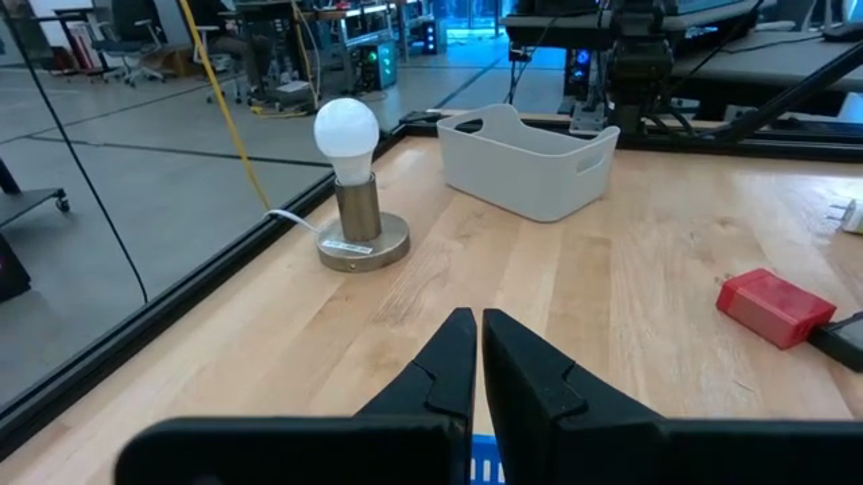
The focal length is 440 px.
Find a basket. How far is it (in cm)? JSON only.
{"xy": [534, 170], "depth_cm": 46.9}
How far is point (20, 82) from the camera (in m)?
4.899
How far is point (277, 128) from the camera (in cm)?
366.1
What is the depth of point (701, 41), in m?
1.046
